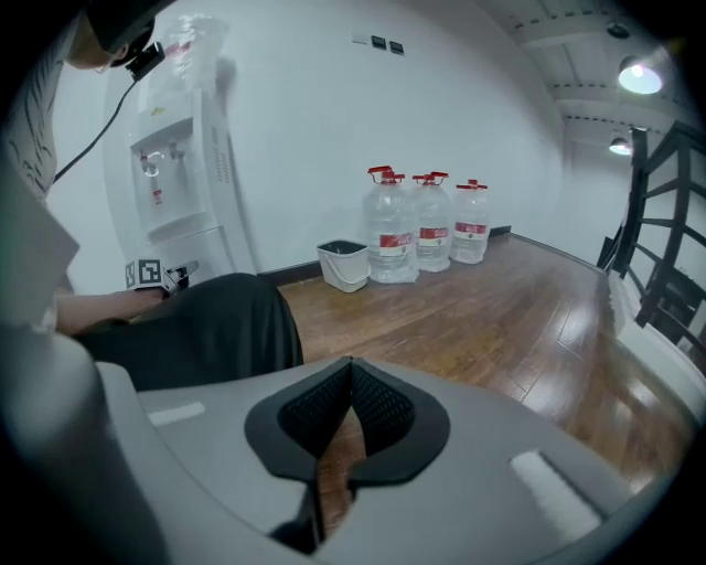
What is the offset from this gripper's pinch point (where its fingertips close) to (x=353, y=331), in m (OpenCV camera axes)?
(0.004, 0.127, 0.451)

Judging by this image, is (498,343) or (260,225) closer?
(498,343)

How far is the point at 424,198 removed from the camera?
2.430 ft

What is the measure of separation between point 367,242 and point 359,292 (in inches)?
9.57

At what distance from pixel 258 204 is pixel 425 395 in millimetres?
864

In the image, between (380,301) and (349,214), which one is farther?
(349,214)

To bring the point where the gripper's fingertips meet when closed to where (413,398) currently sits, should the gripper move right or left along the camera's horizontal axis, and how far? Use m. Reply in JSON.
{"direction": "right", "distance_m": 0.032}

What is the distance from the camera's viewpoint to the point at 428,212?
0.753 meters

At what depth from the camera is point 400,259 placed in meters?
0.750

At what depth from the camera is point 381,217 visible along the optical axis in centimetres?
69.3

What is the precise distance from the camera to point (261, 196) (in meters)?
0.661

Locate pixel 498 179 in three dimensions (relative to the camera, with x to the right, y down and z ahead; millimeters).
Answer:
(1306, -910, 1099)

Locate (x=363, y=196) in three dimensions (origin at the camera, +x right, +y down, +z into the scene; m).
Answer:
(0.048, -0.437, 0.832)

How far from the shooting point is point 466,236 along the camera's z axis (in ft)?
2.964

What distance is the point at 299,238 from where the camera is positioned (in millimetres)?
810

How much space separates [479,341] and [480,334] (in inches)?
1.34

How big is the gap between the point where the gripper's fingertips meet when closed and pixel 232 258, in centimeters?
55.8

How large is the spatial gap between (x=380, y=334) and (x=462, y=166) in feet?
4.205

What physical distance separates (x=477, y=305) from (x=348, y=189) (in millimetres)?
810

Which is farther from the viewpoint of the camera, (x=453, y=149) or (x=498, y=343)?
(x=453, y=149)

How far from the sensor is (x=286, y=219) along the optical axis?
745 mm

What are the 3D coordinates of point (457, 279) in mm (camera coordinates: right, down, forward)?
(537, 2, 792)

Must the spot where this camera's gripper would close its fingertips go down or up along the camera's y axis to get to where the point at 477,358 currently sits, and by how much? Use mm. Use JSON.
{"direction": "down", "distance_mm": 184}

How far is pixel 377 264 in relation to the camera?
2.563ft

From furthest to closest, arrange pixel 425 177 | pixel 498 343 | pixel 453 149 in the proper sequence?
1. pixel 453 149
2. pixel 425 177
3. pixel 498 343

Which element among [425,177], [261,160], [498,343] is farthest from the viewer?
[425,177]

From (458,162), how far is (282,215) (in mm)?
1199
